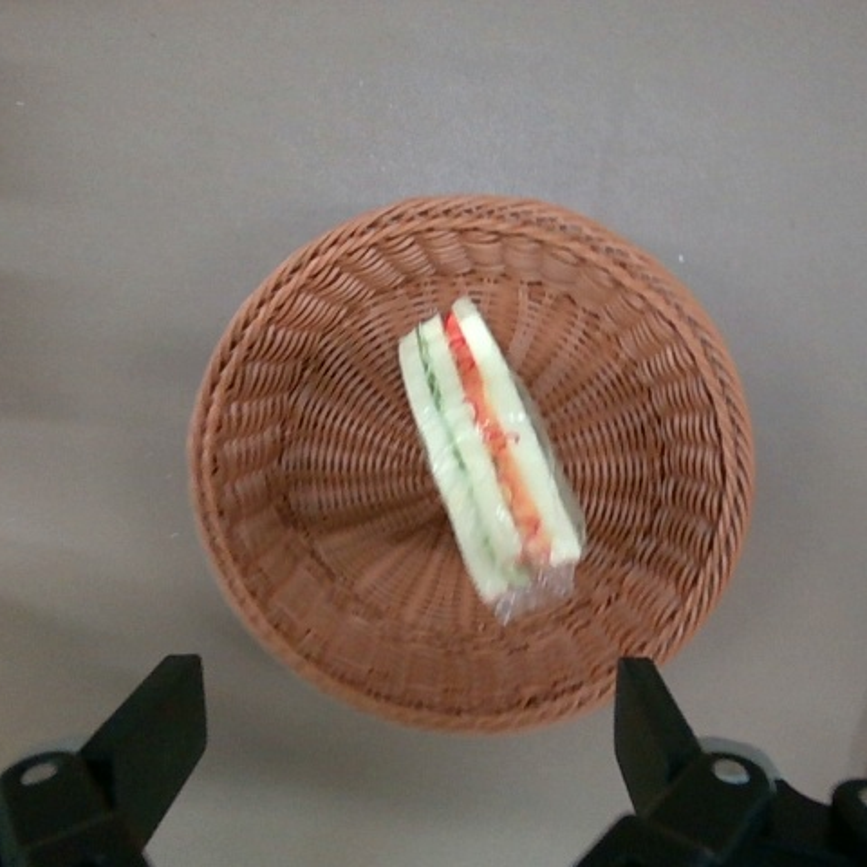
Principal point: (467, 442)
Where would the sandwich be in the camera's coordinate system (x right, y down, z forward)? Give x, y, z in centimeters.
(0.9, 0.4, 31.2)
